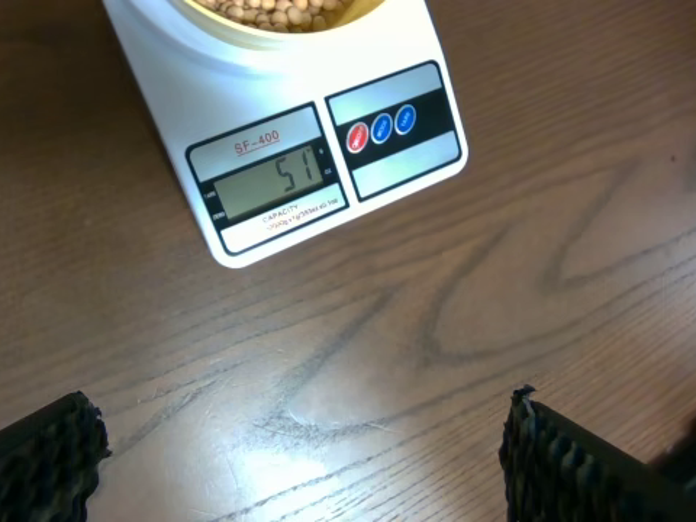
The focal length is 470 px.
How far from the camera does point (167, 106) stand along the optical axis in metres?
0.203

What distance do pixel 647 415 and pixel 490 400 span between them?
0.130 meters

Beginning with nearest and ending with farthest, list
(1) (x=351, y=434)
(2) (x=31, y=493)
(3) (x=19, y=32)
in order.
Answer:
(2) (x=31, y=493), (3) (x=19, y=32), (1) (x=351, y=434)

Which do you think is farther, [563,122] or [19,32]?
[563,122]

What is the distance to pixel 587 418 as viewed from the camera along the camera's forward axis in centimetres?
32.2

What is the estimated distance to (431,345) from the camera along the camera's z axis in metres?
0.279

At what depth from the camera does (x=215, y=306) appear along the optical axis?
0.771ft

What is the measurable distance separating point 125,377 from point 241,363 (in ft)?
0.187

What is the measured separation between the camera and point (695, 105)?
34.8 cm

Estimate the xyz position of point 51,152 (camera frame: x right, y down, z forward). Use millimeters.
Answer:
(-138, -50, 206)

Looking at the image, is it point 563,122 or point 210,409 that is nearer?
point 210,409

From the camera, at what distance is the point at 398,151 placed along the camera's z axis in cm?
24.9

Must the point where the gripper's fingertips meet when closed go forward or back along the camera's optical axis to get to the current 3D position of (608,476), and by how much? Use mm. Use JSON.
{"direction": "back", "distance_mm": 19}

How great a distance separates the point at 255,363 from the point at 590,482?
0.186 metres

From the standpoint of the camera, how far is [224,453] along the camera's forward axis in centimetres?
23.8

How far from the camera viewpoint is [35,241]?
0.205m

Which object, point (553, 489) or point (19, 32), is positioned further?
point (19, 32)

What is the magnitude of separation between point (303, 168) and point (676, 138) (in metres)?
0.275

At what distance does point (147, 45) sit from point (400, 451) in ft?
0.812

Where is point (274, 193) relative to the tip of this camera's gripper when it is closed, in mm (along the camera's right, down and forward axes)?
(-27, -66, 132)

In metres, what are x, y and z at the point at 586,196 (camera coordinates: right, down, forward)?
(0.153, -0.042, 0.317)

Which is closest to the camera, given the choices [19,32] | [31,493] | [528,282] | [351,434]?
[31,493]

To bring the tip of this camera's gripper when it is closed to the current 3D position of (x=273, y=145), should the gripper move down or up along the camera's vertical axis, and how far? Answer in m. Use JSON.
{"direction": "up", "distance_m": 0.089}

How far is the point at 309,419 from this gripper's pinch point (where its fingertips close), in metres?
0.168

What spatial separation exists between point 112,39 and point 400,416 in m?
0.248

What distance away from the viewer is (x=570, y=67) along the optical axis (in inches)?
12.18

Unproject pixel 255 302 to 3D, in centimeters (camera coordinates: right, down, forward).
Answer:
(-4.8, 2.1, 24.3)
